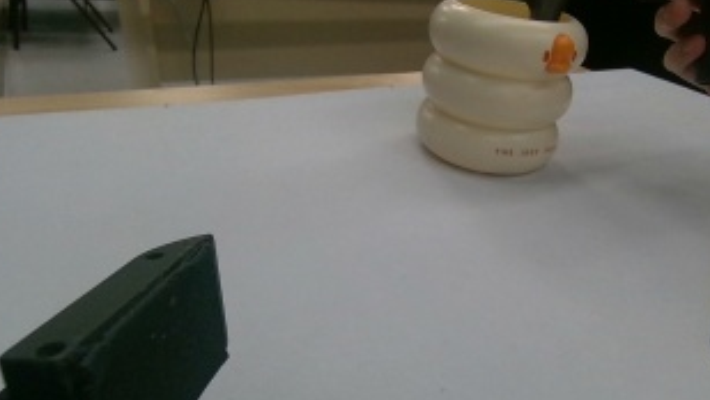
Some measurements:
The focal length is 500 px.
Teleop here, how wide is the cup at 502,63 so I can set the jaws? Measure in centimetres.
About 9.7 centimetres.
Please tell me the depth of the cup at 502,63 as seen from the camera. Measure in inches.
About 11.5 inches.
